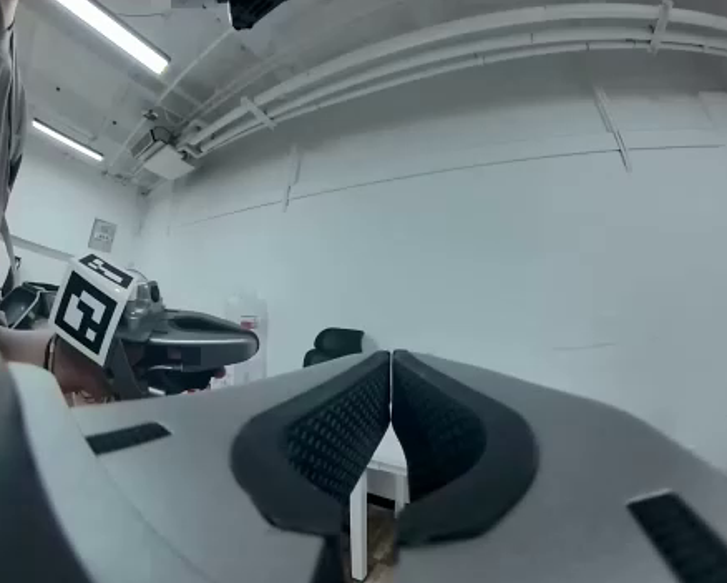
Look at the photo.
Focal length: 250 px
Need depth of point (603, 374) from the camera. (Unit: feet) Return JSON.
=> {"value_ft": 3.0}
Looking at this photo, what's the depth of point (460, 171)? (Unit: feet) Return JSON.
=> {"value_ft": 4.4}
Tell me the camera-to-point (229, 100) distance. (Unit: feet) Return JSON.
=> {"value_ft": 6.6}
